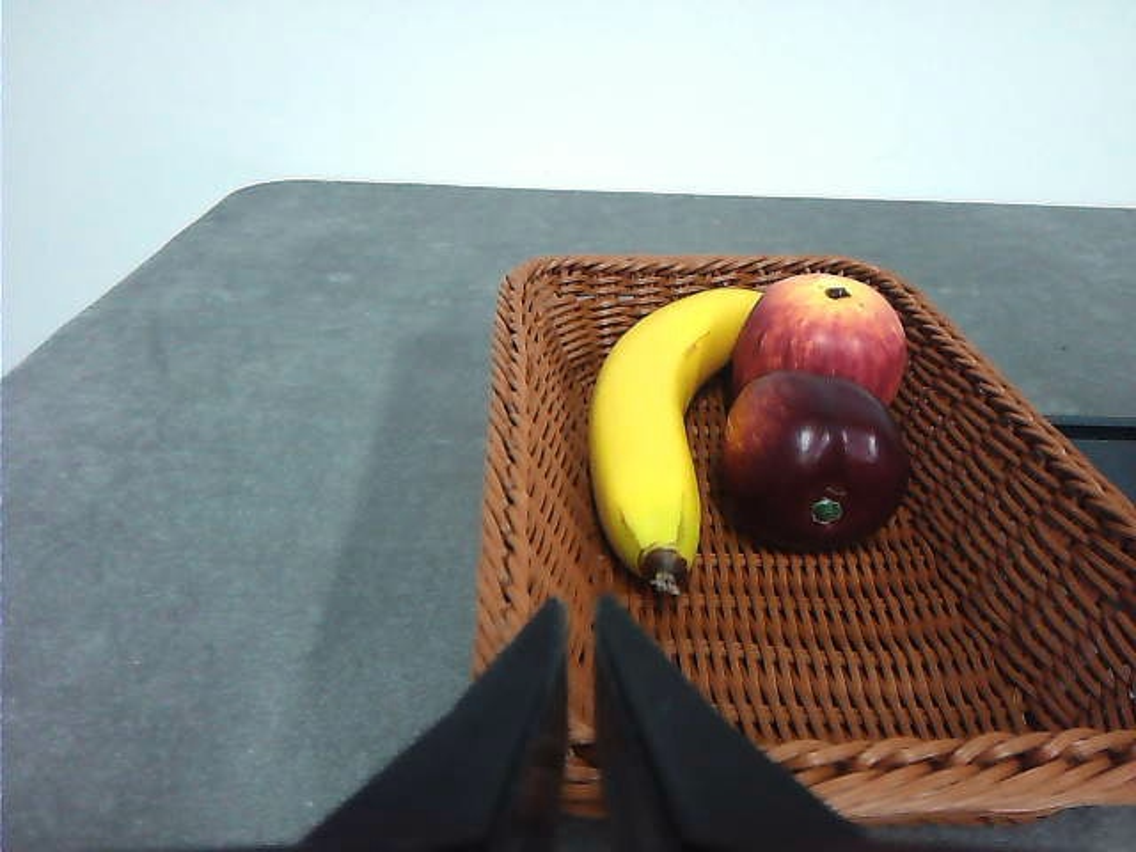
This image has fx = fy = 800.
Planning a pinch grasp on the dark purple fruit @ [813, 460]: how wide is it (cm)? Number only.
6.2
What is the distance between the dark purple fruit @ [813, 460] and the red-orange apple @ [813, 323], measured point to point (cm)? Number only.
7.3
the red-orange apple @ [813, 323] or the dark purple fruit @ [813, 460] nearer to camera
dark purple fruit
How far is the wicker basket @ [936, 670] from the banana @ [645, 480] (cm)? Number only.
10.8
